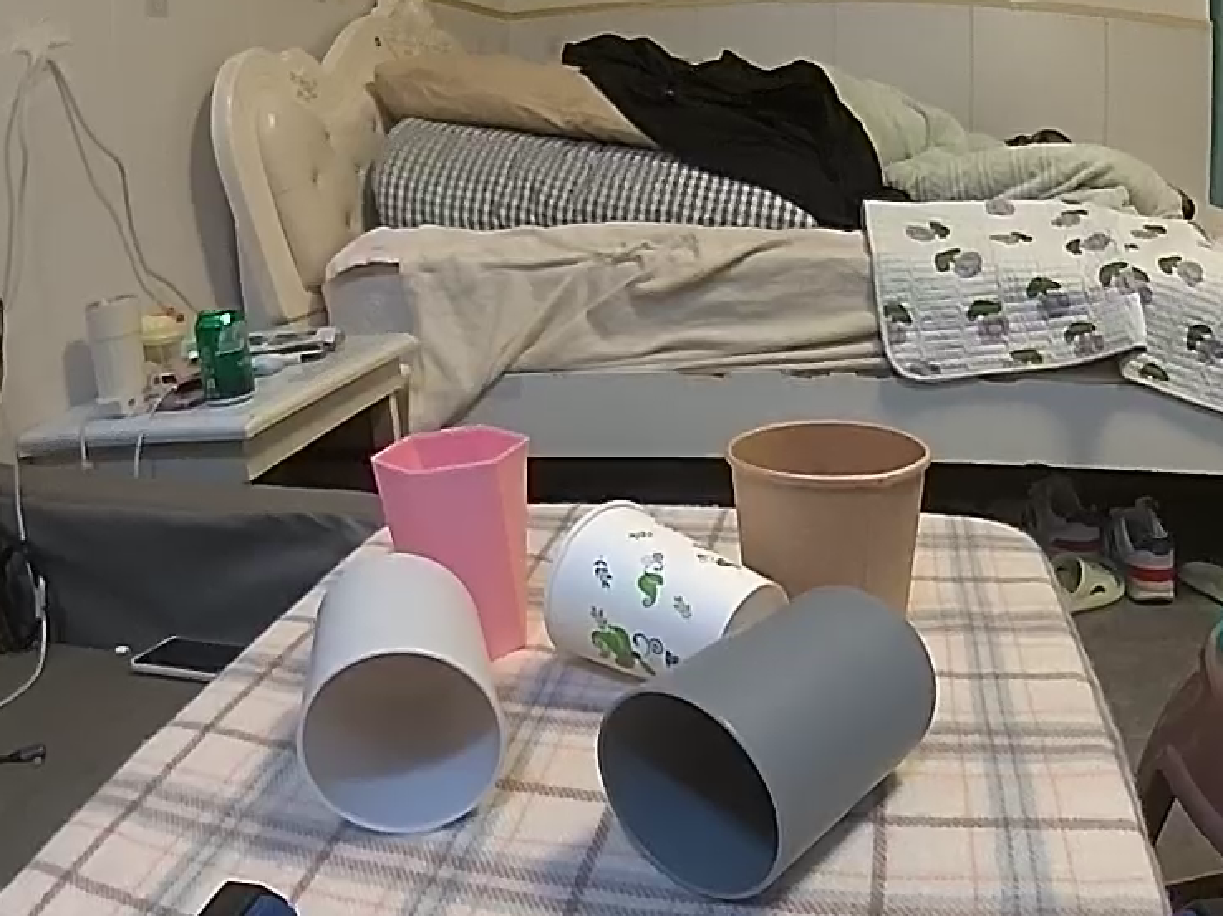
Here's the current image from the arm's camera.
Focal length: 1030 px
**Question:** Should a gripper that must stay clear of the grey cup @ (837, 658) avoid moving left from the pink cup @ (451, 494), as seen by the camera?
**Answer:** No

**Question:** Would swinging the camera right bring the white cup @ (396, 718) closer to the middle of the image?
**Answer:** No

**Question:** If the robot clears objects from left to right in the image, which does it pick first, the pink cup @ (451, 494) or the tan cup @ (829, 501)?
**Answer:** The pink cup

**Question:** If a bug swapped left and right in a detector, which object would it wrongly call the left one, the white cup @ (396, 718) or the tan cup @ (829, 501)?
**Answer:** The tan cup

